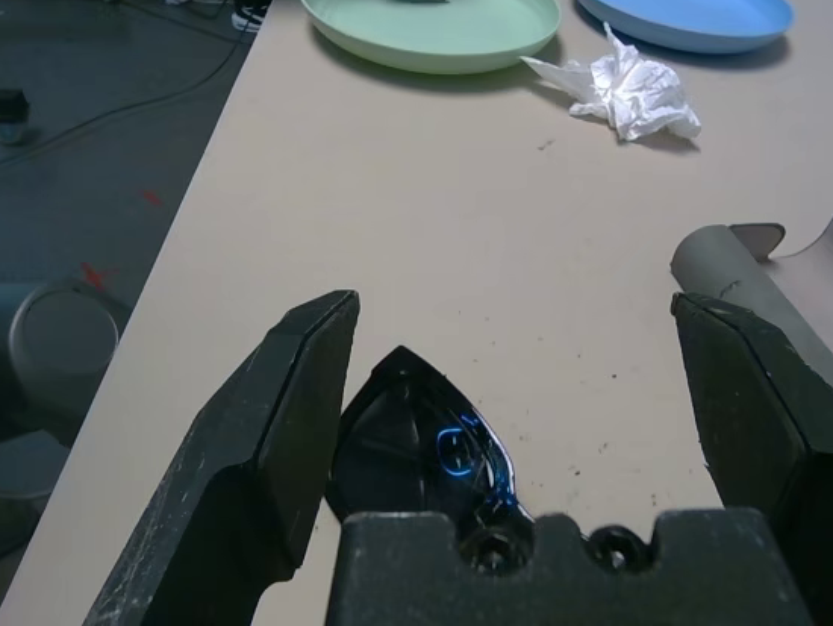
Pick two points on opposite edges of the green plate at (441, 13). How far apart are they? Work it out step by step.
True size ≈ 18.3 cm
Edge pixels: (307, 9), (560, 18)
Size in pixels = √((560 − 307)² + (18 − 9)²) = 253 px
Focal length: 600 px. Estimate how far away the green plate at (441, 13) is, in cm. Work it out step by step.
Depth = focal length × true size / size in pixels = 600 × 18.3 / 253 = 43.4 cm
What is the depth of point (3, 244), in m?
1.27
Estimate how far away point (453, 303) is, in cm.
24.0
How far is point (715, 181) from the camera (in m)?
0.33
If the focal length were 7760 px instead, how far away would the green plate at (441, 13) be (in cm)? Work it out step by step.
Depth = focal length × true size / size in pixels = 7760 × 18.3 / 253 = 561.3 cm
